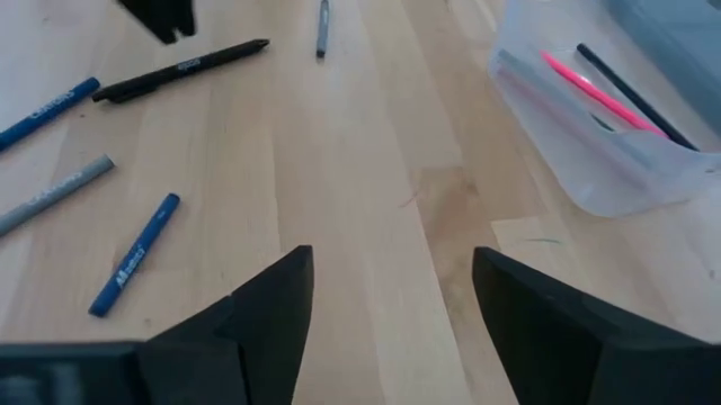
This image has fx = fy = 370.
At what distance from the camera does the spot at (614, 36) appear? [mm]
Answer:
384
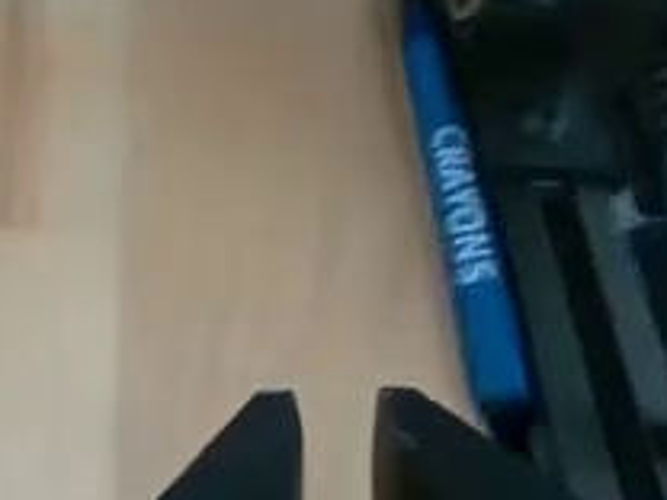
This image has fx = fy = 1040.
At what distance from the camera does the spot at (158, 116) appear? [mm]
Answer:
178
